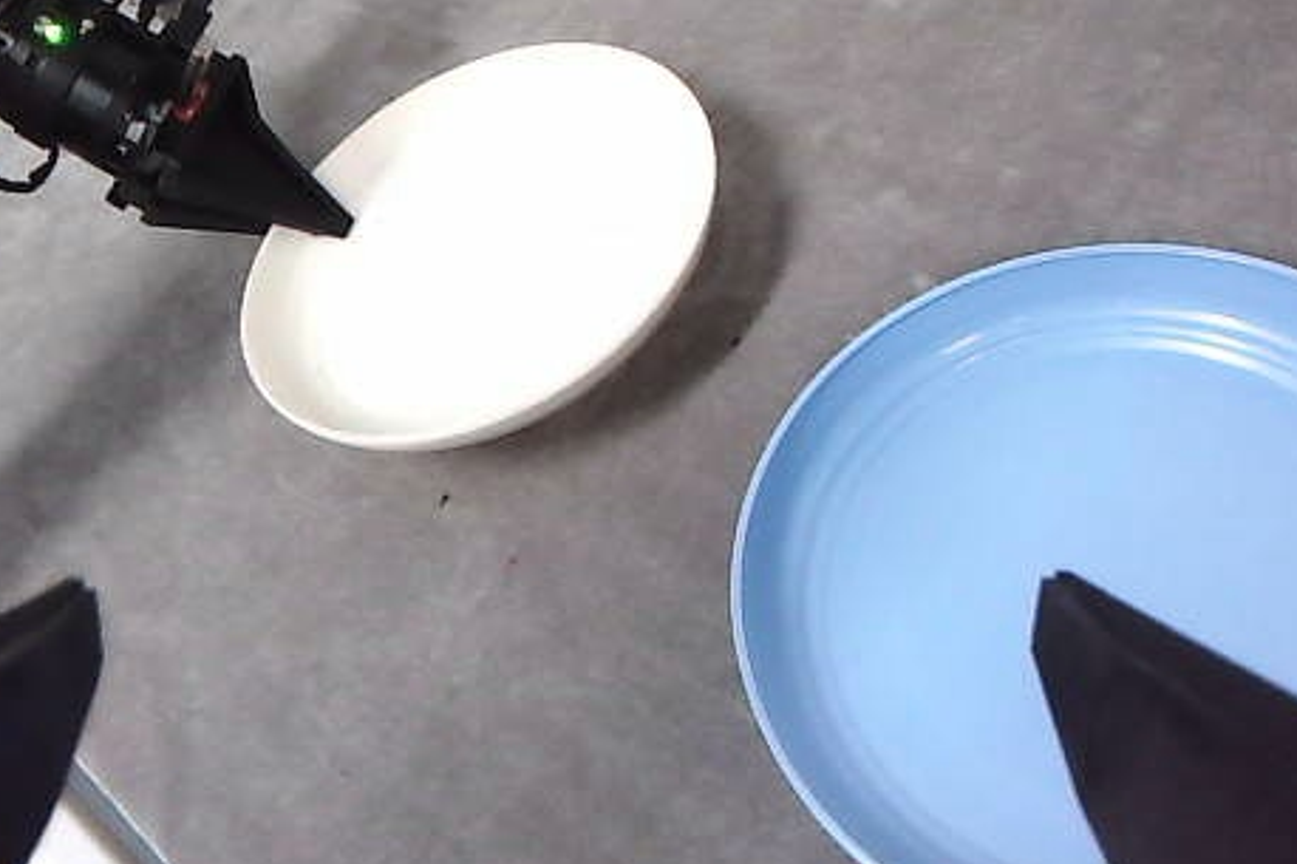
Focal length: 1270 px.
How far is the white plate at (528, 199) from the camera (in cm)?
46.5
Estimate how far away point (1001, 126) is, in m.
0.45
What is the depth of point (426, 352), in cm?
48.9
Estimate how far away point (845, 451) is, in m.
0.39
